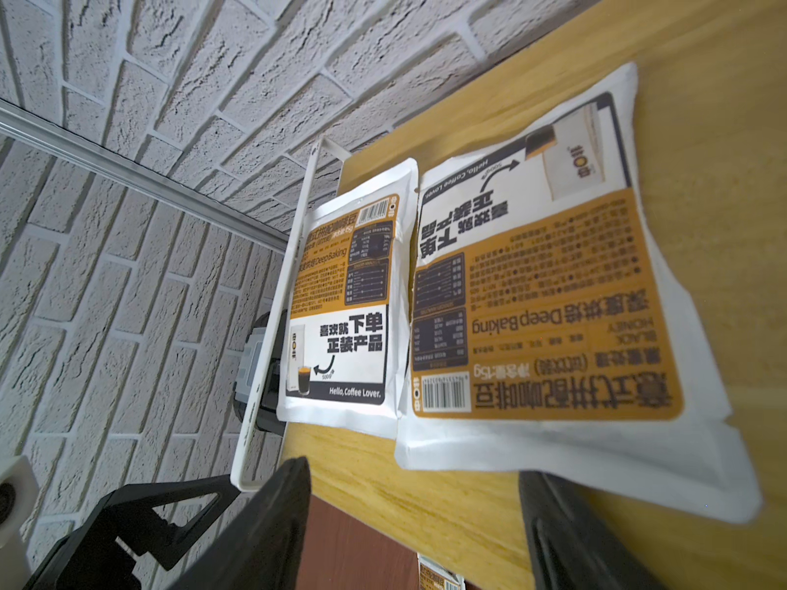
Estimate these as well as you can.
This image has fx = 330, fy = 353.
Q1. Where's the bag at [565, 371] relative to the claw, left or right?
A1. Right

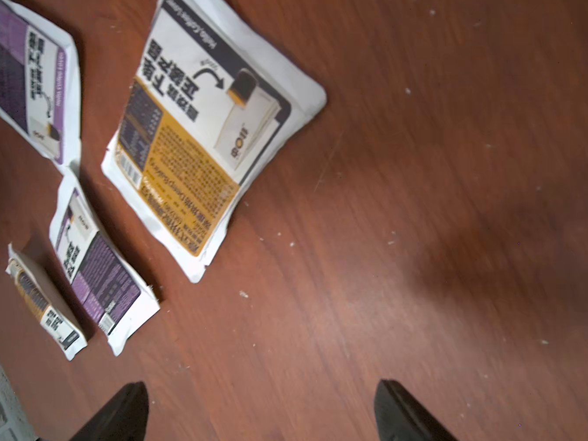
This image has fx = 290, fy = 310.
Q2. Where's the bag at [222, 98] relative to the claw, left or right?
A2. Left

